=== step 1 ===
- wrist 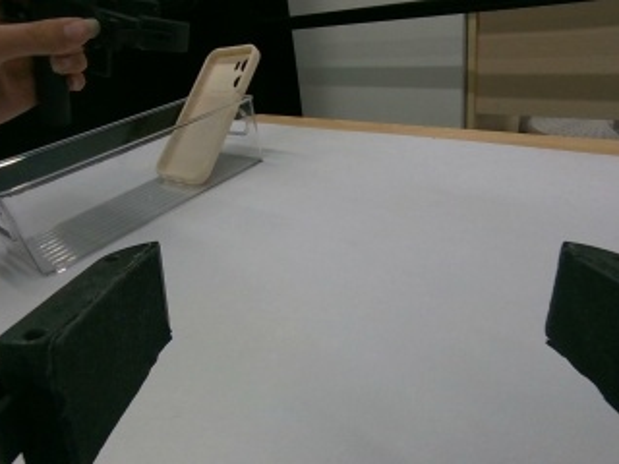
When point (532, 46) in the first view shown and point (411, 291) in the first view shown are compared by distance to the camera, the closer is point (411, 291) in the first view shown.
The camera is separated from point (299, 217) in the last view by 354mm.
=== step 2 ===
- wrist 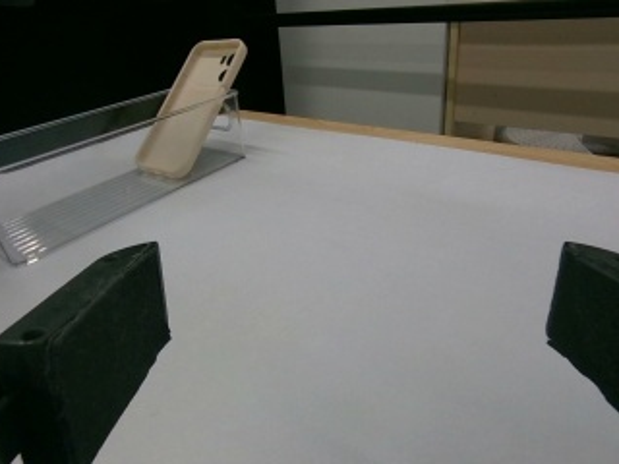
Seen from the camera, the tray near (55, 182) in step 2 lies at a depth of 327mm.
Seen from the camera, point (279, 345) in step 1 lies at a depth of 229mm.
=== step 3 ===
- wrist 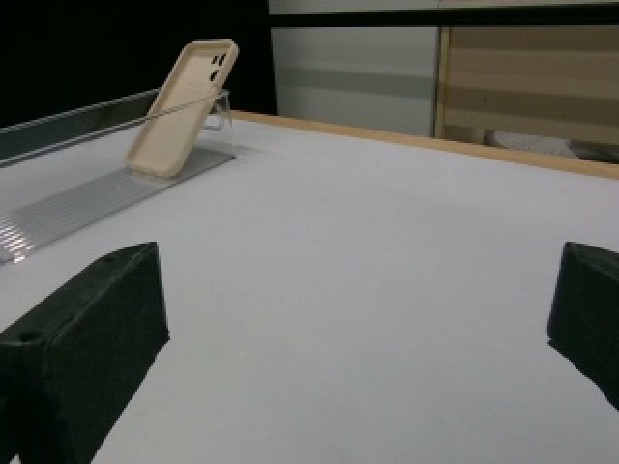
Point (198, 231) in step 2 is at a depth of 344mm.
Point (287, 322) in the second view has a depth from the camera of 240mm.
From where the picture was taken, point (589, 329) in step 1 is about 84mm away.
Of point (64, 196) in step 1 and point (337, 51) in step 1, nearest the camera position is point (64, 196) in step 1.
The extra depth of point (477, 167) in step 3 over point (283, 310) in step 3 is 157mm.
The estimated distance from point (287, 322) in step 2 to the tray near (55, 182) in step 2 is 223mm.
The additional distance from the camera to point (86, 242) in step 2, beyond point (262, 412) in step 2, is 153mm.
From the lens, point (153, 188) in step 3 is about 407mm away.
